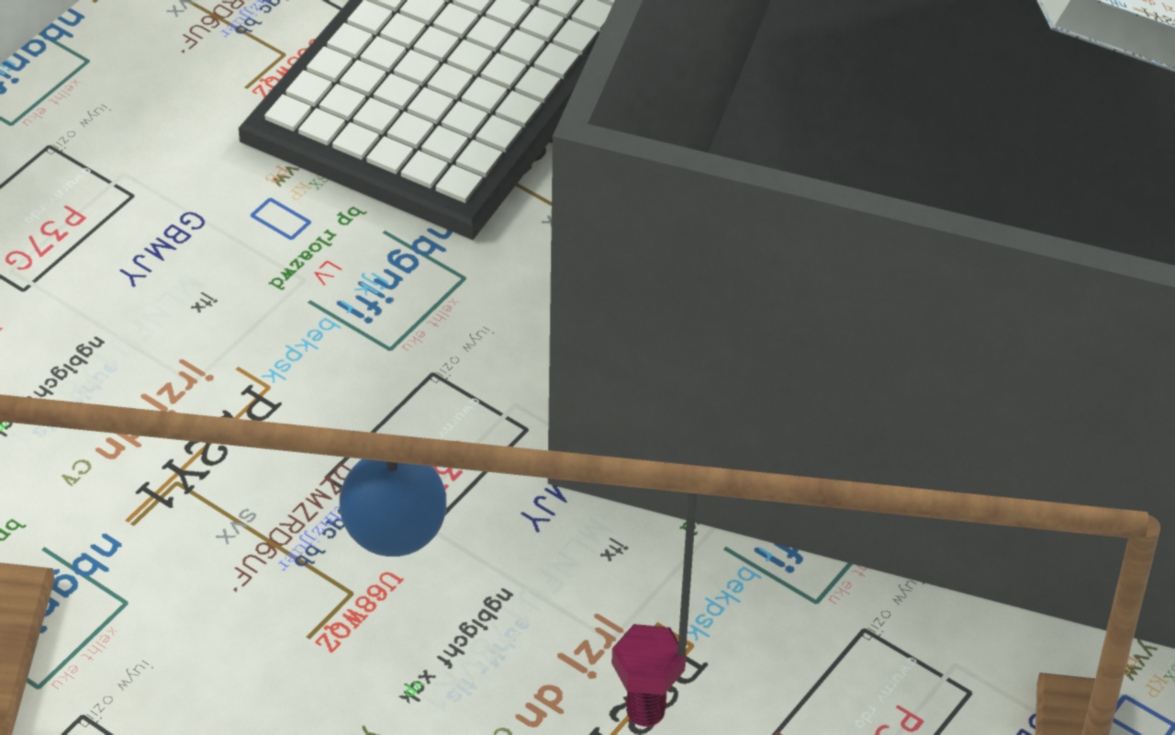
The distance from the bolt at pixel (647, 671) to the ball at pixel (392, 506) is 0.13 meters.
The spot at pixel (1113, 542) sits 1.37 meters from the camera.
Ranking the spot at pixel (1087, 43) and the ball at pixel (392, 506) by depth, the farther comes out as the spot at pixel (1087, 43).
The bolt at pixel (647, 671) lies at roughly 1.26 meters from the camera.
Looking through the camera, the spot at pixel (1130, 662) is about 1.40 meters away.
The spot at pixel (867, 291) lies at roughly 1.30 meters from the camera.
The spot at pixel (990, 604) is at a depth of 1.42 meters.
